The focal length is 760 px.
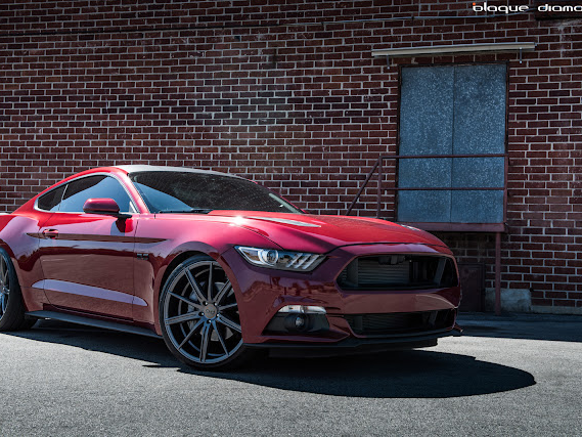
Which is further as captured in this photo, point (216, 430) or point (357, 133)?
point (357, 133)

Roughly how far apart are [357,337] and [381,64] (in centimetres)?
727

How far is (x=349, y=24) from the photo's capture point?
1119 cm

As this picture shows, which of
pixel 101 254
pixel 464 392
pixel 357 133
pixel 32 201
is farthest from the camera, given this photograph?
pixel 357 133

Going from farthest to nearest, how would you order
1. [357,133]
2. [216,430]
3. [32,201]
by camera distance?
[357,133], [32,201], [216,430]

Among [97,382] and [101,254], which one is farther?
[101,254]

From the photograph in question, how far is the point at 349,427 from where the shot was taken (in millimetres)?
3381

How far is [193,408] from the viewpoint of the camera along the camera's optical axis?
369 cm

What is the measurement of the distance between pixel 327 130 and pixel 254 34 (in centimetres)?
190

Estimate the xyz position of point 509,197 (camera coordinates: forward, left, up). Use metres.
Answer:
(10.53, -3.02, 0.30)

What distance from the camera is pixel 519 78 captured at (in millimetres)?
10624

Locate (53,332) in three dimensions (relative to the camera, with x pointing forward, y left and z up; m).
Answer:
(6.61, 2.07, -0.99)

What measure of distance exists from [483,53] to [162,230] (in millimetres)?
7135

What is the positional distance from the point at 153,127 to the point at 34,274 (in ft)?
19.4

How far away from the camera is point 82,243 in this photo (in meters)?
5.67

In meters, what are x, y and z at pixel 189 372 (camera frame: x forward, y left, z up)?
(4.68, 0.62, -0.95)

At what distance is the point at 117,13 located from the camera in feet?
39.3

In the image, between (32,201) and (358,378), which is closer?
(358,378)

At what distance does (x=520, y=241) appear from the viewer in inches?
412

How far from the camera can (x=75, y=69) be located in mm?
12093

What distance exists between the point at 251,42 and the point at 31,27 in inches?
147

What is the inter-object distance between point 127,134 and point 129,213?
669 centimetres

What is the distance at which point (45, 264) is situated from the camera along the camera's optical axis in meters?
6.03
